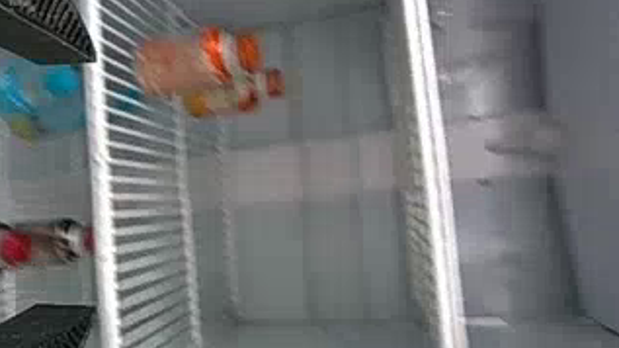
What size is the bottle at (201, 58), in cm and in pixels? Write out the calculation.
Real size ≈ 13.1 cm
Edges: (136, 72), (259, 47)
Size in the image = sqrt((259 - 136)^2 + (72 - 47)^2) = 126 px
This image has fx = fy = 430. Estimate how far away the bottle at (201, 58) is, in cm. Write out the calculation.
Distance = focal length * real size / size in the image = 430 * 13.1 / 126 = 44.7 cm
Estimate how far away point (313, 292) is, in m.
0.677
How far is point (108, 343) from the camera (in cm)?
37.5
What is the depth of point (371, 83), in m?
0.653
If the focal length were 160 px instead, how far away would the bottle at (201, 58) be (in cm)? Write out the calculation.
Distance = focal length * real size / size in the image = 160 * 13.1 / 126 = 16.6 cm
